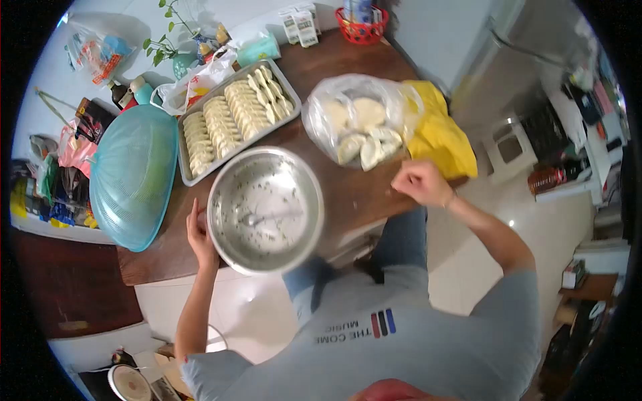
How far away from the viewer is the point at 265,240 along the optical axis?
411 mm

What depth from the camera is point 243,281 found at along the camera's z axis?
3.685 ft

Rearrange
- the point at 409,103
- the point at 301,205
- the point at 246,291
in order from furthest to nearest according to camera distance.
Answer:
the point at 246,291 > the point at 301,205 > the point at 409,103

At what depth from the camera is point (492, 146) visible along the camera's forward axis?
0.929 metres

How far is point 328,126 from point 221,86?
389 mm

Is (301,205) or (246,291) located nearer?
(301,205)

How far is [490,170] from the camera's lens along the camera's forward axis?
98.2 centimetres

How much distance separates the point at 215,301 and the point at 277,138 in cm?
121.7

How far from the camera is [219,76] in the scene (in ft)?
1.491

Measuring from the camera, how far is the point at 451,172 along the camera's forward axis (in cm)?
37.3

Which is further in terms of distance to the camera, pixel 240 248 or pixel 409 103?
pixel 240 248

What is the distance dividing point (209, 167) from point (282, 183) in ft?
0.640

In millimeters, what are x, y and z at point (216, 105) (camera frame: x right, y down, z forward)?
(-298, -242, 477)

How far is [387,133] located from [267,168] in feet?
0.844

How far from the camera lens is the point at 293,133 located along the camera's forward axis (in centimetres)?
44.7

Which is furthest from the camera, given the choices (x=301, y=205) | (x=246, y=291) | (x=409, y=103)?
(x=246, y=291)

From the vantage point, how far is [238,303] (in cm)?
112.1

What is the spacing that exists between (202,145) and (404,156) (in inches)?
19.49

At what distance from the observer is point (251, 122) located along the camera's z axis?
1.444 ft

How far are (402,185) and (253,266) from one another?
0.993 ft

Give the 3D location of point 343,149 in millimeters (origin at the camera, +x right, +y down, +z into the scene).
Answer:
(38, -85, 397)

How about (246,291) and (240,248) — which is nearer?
(240,248)

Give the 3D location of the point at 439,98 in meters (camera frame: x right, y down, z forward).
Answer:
(0.280, -0.228, 0.401)
